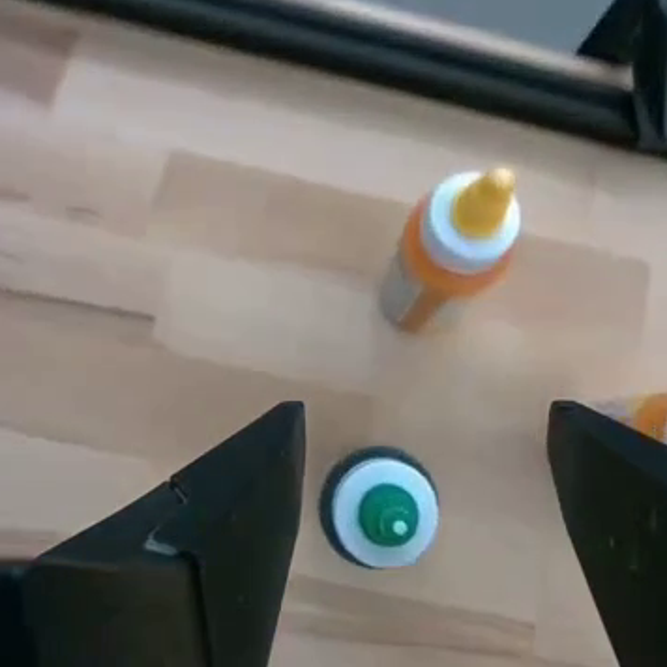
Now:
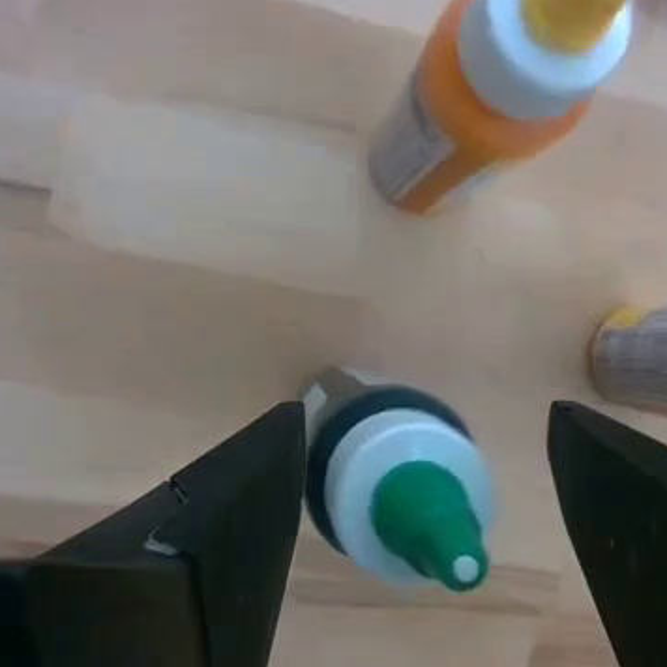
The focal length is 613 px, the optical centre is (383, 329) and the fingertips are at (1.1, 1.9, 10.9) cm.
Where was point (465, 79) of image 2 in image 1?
[422, 247]
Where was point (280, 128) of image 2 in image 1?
[316, 275]
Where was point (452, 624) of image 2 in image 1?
[447, 663]
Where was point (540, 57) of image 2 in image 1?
[463, 236]
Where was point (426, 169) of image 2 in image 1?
[410, 304]
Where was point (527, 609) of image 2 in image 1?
[509, 653]
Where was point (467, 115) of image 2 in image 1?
[425, 269]
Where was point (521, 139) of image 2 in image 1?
[462, 285]
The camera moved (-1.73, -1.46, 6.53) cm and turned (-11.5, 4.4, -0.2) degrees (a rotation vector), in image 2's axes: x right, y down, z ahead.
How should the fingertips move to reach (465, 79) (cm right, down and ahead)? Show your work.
In image 1: (422, 247)
Lens distortion: small
Corrected for the turn = (422, 247) rotated by (11.5, -4.4, 0.2) degrees = (376, 117)
Shift in x = 376 - 465 = -89 px
Pixels from centre = 376 - 383 = -7 px
Depth = (focal length * move right - pixels from centre * move ahead) / shift = (613 * (-1.73) - (-7) * 6.53) / (-89) = (-1060.49 - (-45.71)) / (-89) = -1014.78 / (-89) = 11.4 cm
Right of the camera = (x - centre x) * depth / focal length = (465 - 383) * 11.4 / 613 = 1.5 cm
Down from the camera = (y - centre y) * depth / focal length = (79 - 329) * 11.4 / 613 = -4.6 cm
From the fingertips = (right, down, depth) - fingertips = (1.5, -4.6, 11.4) - (1.1, 1.9, 10.9) = (0.4, -6.5, 0.5) cm
If I closed now, would that point be between the fingertips? no
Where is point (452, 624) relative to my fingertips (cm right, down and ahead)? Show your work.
In image 1: (447, 663)
Lens distortion: small
Corrected for the turn = (447, 663) rotated by (11.5, -4.4, 0.2) degrees = (395, 516)
Shift in y = 516 - 624 = -108 px
Pixels from centre = 516 - 329 = 187 px
Depth = (focal length * move down - pixels from centre * move ahead) / shift = (613 * (-1.46) - 187 * 6.53) / (-108) = (-894.98 - 1221.11) / (-108) = -2116.09 / (-108) = 19.6 cm
Right of the camera = (x - centre x) * depth / focal length = (452 - 383) * 19.6 / 613 = 2.2 cm
Down from the camera = (y - centre y) * depth / focal length = (624 - 329) * 19.6 / 613 = 9.4 cm
From the fingertips = (right, down, depth) - fingertips = (2.2, 9.4, 19.6) - (1.1, 1.9, 10.9) = (1.1, 7.5, 8.7) cm
If I closed now, would that point be between the fingertips? no
